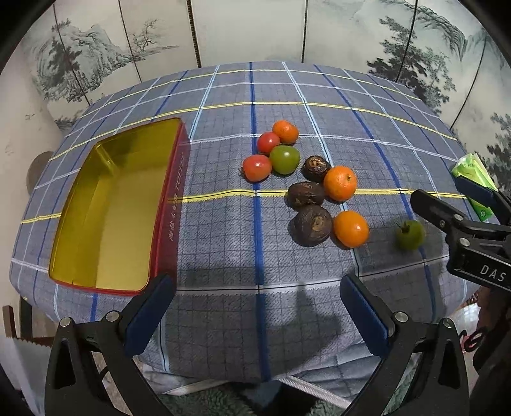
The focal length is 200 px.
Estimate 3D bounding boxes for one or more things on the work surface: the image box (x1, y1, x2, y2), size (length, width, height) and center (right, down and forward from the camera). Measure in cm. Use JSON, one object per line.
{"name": "dark brown dried fruit", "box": [293, 205, 333, 247], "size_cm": [3.9, 3.1, 3.1], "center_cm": [5.6, 2.1, 18.7]}
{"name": "red tomato", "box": [242, 155, 272, 182], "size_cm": [3.3, 2.5, 2.7], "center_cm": [0.2, -4.4, 23.0]}
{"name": "green tomato", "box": [269, 145, 300, 175], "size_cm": [3.4, 2.6, 3.1], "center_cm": [3.5, -5.4, 23.3]}

